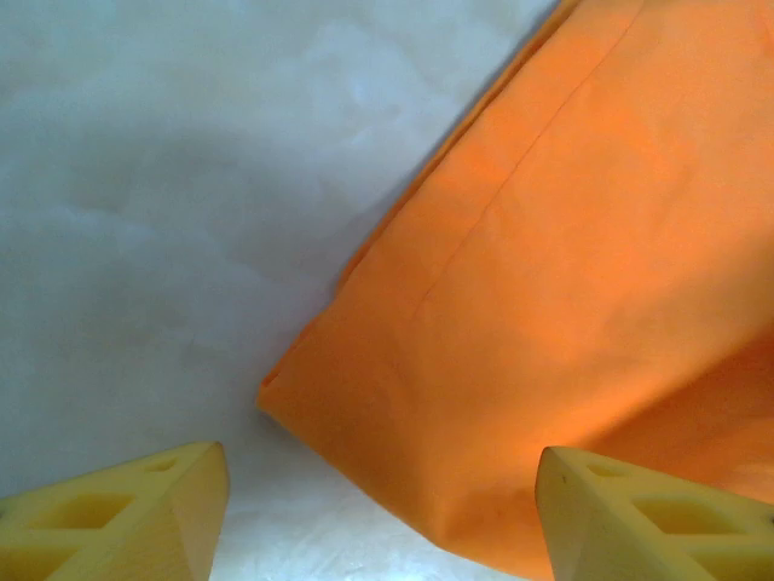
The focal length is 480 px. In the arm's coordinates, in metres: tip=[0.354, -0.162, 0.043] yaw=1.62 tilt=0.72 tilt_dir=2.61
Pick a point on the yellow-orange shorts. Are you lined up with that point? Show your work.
Yellow-orange shorts: at (569, 303)
Spot straight below the gripper: (336, 445)
Error right in the picture ≈ 0.077 m
Error up in the picture ≈ 0.039 m
Picture right, in the arm's axes = (cos(yaw), sin(yaw)) = (cos(1.62), sin(1.62)) = (-0.049, 0.999)
Picture up, in the arm's axes = (-sin(yaw), cos(yaw)) = (-0.999, -0.049)
Move = error right × picture right + error up × picture up = 0.077 × (-0.049, 0.999) + 0.039 × (-0.999, -0.049) = (-0.043, 0.075) m
Target = tip + move = (0.354, -0.162) + (-0.043, 0.075) = (0.311, -0.087) m
Distance to move = √((-0.043)² + 0.075²) = 0.086 m
Lined up (within 0.02 m)? 0.086 ≥ 0.02, so no
